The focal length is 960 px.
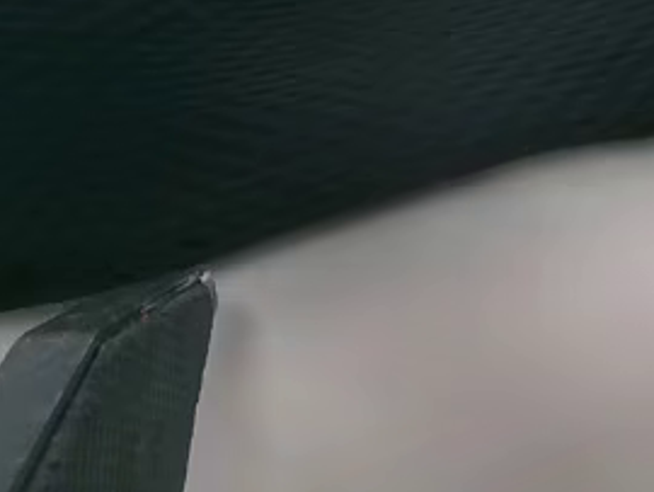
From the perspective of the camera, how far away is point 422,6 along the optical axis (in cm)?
11.9

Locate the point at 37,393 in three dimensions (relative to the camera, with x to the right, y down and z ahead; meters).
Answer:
(-0.020, 0.011, 0.071)

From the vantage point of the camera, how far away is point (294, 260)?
0.111 metres

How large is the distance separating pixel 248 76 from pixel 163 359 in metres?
0.040

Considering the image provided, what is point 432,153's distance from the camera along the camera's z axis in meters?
0.111

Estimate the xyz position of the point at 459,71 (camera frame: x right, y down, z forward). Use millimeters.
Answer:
(16, -21, 114)

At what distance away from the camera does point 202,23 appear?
114 millimetres

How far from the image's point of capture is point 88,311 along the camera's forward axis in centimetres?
8.5

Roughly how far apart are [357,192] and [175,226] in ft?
0.067

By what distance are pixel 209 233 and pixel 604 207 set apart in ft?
0.150

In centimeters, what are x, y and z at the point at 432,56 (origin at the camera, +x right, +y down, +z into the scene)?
(1.3, -2.3, 11.5)

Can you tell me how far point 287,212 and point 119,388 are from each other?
0.037 m

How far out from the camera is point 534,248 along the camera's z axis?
0.109m

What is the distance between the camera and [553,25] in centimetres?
11.6

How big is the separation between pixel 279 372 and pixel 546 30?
0.173 ft

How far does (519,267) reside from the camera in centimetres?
10.8

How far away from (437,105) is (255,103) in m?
0.021

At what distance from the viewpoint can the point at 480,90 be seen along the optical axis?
0.112 metres
